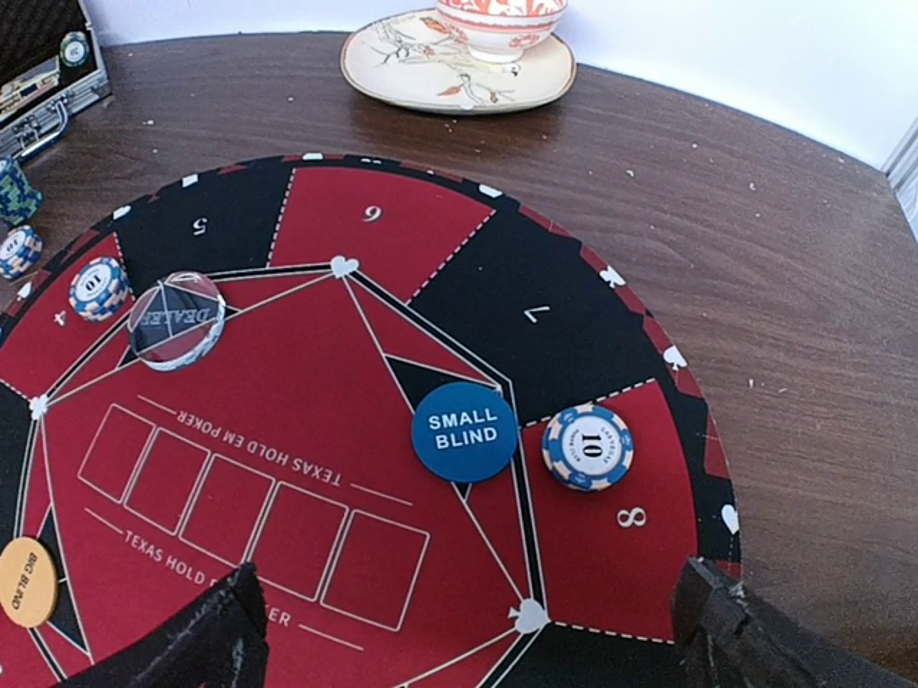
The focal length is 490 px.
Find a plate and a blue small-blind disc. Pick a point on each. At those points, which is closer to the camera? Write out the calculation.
Plate: pixel (403, 60), depth: about 37.5 cm
Blue small-blind disc: pixel (464, 426), depth: about 21.9 cm
Comparison: 21.9 < 37.5
Closer to the camera: blue small-blind disc
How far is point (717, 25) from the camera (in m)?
0.35
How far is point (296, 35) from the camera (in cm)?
42.5
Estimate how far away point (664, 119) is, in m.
0.37
